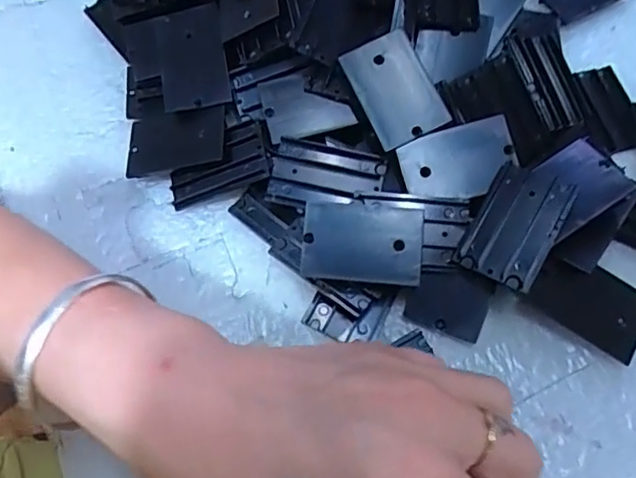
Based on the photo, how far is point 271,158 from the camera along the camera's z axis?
296mm

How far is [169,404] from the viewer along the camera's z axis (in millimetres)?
168

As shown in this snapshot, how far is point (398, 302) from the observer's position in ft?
0.925

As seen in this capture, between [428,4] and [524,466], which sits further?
[428,4]

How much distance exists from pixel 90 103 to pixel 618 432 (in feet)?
1.042

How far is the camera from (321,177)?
0.944 feet

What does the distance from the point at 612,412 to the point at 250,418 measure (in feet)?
0.603

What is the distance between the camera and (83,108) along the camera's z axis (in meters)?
0.329

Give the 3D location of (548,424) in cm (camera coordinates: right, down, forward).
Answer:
(10.4, 8.4, 26.3)

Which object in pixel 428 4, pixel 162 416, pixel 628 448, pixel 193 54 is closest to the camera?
pixel 162 416

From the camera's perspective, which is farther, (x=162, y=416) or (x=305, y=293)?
(x=305, y=293)

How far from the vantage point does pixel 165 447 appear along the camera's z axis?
0.544ft

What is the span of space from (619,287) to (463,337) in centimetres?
7.9

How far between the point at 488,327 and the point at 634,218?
0.321 ft

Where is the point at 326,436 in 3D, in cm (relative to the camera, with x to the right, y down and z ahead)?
(0.2, 5.6, 16.3)

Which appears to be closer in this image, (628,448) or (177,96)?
(628,448)

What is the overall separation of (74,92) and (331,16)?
0.153 metres

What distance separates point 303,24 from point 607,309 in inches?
8.12

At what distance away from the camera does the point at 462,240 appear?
27.4 cm

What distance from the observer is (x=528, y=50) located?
0.304 m

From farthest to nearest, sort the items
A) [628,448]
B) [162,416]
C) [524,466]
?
[628,448]
[524,466]
[162,416]

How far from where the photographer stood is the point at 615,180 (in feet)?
0.868

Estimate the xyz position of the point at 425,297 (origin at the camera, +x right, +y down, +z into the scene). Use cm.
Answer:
(5.2, 2.8, 27.9)
